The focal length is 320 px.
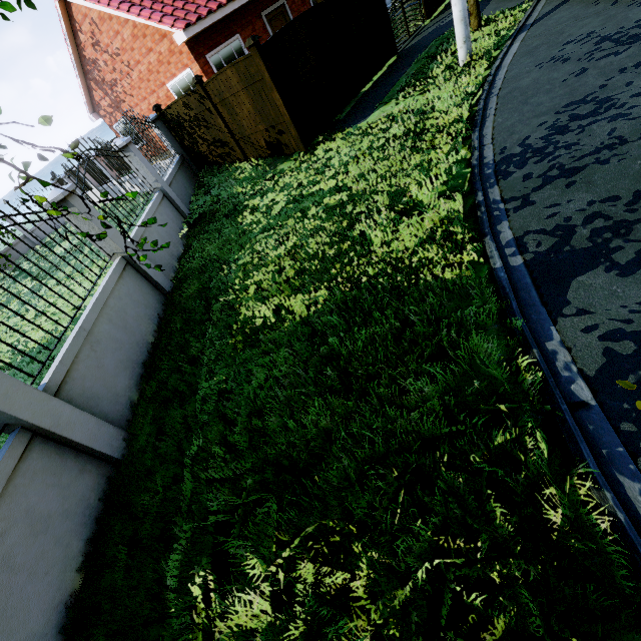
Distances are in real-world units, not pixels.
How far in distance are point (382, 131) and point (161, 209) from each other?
19.5ft

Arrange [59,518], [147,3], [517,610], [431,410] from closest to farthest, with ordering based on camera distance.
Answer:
[517,610], [431,410], [59,518], [147,3]

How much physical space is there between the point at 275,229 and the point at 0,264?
2484 centimetres

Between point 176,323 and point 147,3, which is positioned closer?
point 176,323

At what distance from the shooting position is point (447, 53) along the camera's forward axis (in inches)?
356

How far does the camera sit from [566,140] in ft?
14.5

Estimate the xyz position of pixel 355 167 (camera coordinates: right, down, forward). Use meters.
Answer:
(0.72, -3.18, 6.68)

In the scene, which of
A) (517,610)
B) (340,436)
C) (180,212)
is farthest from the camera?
(180,212)

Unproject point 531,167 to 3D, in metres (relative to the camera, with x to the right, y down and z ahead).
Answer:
(2.89, -2.09, 4.39)

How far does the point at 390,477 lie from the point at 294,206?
5984 millimetres

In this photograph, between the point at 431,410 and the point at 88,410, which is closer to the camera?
the point at 431,410

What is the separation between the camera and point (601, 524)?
6.04ft

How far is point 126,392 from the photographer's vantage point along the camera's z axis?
492 centimetres

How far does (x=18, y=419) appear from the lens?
3.39 meters

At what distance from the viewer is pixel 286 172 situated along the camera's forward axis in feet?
28.3

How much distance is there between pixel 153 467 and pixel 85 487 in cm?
78

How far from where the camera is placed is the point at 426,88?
7859 mm

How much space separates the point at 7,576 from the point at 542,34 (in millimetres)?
12353

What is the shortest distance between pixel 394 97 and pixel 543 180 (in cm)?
628

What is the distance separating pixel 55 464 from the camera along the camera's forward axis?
3.62 m

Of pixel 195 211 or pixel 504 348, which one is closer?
pixel 504 348

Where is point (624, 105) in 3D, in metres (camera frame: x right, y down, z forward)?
(4.10, -2.90, 4.33)

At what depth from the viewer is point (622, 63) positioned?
196 inches
